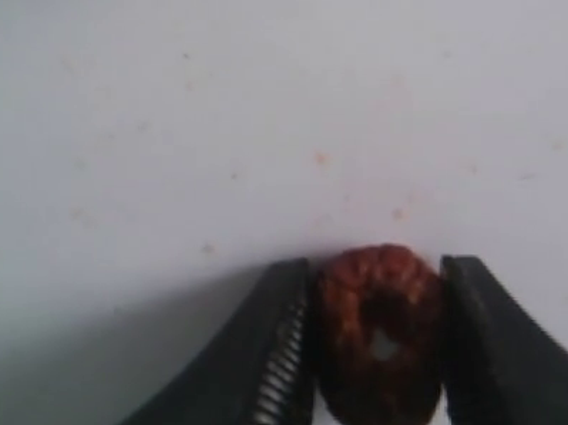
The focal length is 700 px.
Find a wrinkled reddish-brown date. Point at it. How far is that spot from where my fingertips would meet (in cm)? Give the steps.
Where the fingertips would meet: pixel (374, 311), depth: about 12.0 cm
Wrinkled reddish-brown date: pixel (377, 294), depth: about 10.6 cm
Forward = object depth - fingertip depth = 10.6 - 12.0 = -1.4 cm
Right of the fingertips: about 0.0 cm
Down from the fingertips: about -0.6 cm
Total distance = sqrt(forward^2 + right^2 + down^2) = sqrt((-1.4)^2 + 0.0^2 + (-0.6)^2) = 1.5 cm
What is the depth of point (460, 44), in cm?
11.5
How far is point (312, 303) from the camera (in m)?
0.110
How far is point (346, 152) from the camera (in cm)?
11.7
